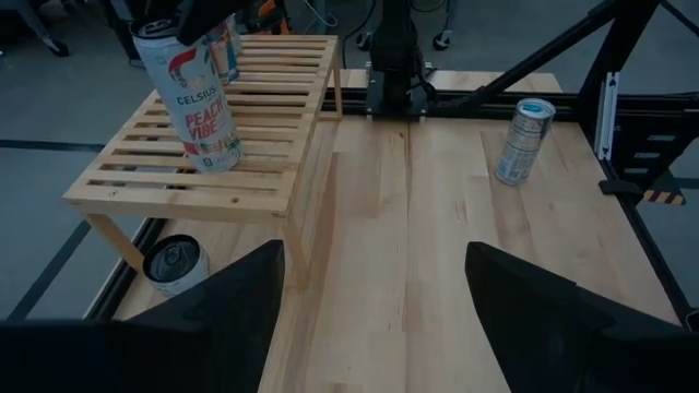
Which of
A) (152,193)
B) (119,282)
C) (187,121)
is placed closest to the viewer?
(187,121)

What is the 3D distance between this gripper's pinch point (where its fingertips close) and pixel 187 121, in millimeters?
309

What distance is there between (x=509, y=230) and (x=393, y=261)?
185mm

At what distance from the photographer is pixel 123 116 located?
2334mm

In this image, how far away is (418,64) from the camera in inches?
26.06

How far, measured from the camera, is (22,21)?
315.9cm

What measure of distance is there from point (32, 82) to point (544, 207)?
3605 mm

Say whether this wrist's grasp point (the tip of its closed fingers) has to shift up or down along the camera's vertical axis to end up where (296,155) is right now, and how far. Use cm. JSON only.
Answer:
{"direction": "up", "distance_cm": 7.0}

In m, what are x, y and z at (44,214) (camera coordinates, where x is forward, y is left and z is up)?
(1.787, 1.571, -0.075)

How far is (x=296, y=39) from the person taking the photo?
0.610 meters

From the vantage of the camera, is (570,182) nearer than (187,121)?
No

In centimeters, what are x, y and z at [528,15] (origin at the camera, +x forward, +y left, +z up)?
(309.0, -155.5, 162.4)

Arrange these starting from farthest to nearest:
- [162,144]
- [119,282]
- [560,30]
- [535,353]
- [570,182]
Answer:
[560,30]
[570,182]
[119,282]
[162,144]
[535,353]

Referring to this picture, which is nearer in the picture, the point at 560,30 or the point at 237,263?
the point at 237,263

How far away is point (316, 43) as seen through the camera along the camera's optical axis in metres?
0.597

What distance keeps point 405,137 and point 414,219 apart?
0.204 m

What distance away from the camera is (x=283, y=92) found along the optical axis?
50.8cm

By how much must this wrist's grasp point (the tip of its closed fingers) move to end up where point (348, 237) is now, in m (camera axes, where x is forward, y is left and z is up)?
(0.426, 0.014, -0.038)

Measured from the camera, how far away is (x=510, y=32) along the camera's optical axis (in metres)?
2.894

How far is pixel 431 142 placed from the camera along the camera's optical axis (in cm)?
67.4

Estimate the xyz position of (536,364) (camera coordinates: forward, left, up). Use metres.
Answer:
(0.074, -0.039, -0.035)

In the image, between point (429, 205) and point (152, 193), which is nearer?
point (152, 193)

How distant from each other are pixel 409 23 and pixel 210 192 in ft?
1.480

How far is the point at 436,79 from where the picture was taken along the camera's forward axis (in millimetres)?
822

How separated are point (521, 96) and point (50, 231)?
2.102 meters

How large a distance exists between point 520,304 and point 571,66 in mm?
3002

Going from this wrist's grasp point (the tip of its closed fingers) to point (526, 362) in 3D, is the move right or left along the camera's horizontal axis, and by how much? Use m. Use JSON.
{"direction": "right", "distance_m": 0.029}
